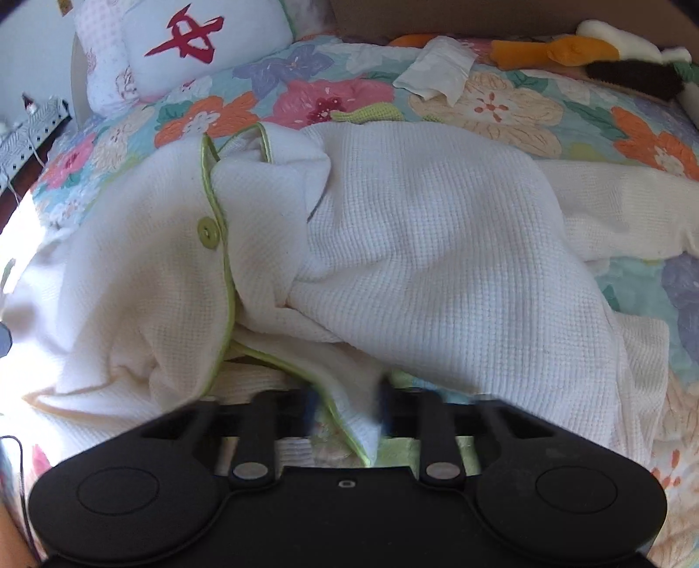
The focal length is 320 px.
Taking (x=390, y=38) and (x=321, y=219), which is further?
(x=390, y=38)

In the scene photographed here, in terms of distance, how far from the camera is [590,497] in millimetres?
38

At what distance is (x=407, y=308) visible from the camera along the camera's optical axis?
129 millimetres

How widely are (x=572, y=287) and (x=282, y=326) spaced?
11.9cm

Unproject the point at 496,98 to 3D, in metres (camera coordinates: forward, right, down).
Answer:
(0.266, 0.159, -0.215)

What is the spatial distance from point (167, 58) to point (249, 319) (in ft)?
1.913

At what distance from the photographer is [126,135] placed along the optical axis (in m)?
0.392

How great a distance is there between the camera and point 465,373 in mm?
114

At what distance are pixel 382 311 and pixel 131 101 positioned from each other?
2.528ft

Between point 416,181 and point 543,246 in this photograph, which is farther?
point 416,181

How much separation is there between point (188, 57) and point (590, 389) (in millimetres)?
653

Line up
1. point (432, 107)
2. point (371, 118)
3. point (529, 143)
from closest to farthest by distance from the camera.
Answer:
1. point (371, 118)
2. point (529, 143)
3. point (432, 107)

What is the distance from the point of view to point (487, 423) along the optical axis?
0.235 feet

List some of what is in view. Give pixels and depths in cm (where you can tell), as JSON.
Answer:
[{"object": "red character", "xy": [192, 47], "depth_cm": 37.6}, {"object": "green button", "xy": [208, 233]}, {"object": "cream waffle-knit garment", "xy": [415, 244], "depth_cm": 14.3}, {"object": "floral bedspread", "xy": [502, 104], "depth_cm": 26.1}, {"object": "small white cloth", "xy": [437, 72], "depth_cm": 27.3}]

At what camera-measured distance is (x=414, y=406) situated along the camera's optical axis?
9.2 centimetres

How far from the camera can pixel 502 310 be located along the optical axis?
0.372ft

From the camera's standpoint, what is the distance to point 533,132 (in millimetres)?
236

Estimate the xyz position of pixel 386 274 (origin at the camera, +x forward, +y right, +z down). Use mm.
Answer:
(142, 18, -13)
